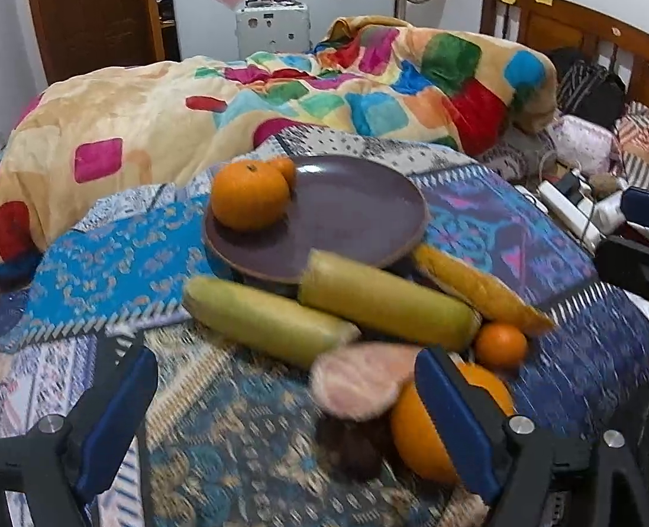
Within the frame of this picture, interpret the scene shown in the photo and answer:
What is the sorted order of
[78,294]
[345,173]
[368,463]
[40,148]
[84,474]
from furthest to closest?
[40,148] → [345,173] → [78,294] → [368,463] → [84,474]

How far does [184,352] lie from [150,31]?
2015 mm

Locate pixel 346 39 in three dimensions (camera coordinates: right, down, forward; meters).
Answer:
(0.089, -0.736, 1.043)

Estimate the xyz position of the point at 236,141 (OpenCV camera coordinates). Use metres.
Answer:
(-0.126, -0.179, 0.503)

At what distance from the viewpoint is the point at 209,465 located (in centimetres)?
16.7

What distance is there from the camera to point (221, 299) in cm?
21.7

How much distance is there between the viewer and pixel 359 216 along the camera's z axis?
32.5cm

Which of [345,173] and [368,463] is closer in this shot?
[368,463]

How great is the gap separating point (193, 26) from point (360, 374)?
6.830ft

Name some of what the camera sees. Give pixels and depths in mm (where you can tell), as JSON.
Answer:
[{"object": "pink-fleshed slice", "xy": [360, 382], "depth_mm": 162}, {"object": "dark purple plate", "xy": [345, 207], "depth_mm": 335}, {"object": "colourful crumpled blanket", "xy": [286, 107]}, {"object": "dark brown fruit", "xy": [354, 447], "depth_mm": 168}, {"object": "wooden headboard", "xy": [641, 48]}]

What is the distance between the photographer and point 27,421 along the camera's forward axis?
0.166 m

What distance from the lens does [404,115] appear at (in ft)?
2.078

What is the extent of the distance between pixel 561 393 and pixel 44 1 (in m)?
2.970

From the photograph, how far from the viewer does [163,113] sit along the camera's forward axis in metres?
0.559

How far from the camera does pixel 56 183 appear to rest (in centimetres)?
48.3

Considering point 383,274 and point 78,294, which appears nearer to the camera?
point 383,274

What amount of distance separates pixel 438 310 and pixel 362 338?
0.048 meters

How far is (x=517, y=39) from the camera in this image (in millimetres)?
1240
